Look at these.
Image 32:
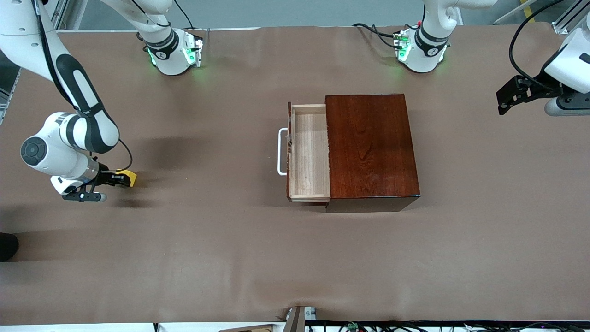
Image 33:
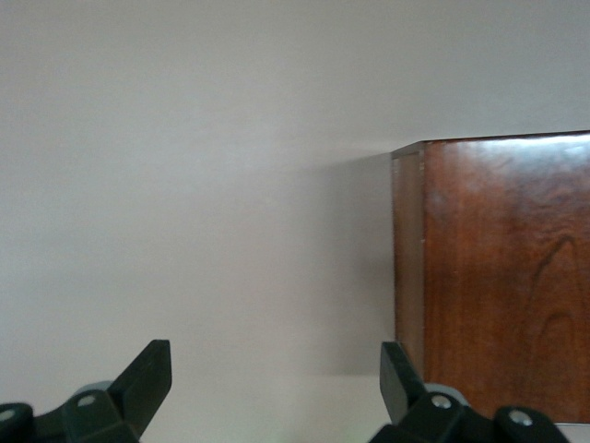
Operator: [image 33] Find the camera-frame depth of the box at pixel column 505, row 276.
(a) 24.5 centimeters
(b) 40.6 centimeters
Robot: (b)
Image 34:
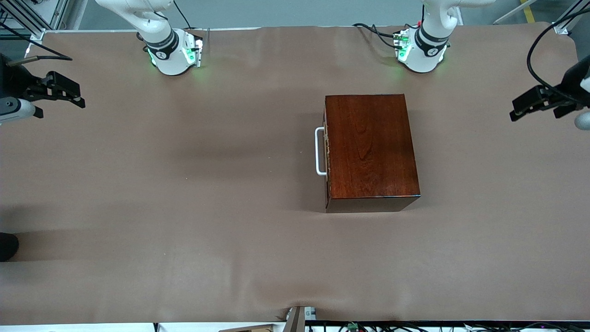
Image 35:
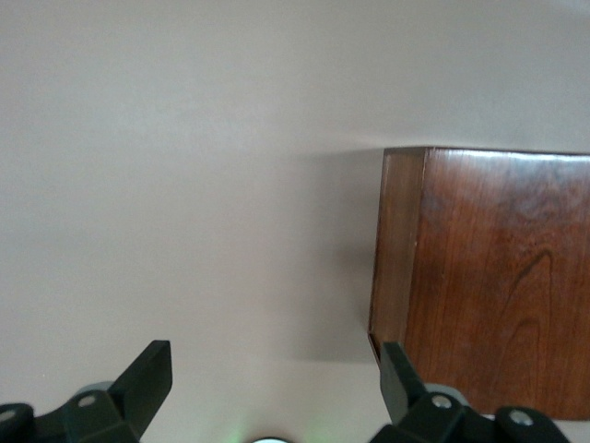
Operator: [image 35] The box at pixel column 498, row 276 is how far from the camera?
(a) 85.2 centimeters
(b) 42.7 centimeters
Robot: (b)
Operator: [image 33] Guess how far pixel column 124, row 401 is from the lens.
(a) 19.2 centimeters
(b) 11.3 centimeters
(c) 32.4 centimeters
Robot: (b)
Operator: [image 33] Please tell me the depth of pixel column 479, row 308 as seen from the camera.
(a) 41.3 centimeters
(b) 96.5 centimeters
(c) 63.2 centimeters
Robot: (a)
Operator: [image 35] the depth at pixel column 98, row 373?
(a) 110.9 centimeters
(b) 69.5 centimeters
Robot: (b)
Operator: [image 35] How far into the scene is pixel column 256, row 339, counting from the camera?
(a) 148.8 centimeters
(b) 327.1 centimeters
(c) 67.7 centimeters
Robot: (c)
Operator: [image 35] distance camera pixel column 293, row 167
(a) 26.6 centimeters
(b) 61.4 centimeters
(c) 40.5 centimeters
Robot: (b)
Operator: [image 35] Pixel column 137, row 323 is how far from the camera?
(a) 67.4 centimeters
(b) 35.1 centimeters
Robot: (a)
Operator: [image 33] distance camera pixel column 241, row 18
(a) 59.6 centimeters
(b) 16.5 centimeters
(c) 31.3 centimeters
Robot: (a)
